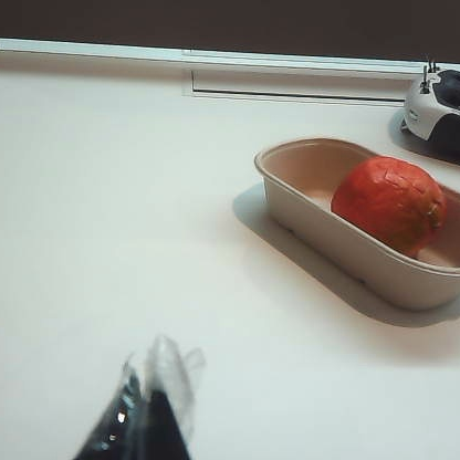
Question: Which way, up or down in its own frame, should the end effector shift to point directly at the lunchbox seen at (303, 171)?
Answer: down

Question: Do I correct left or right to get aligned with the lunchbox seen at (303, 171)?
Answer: right

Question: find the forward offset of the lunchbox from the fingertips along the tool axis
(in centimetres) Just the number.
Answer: 33.7

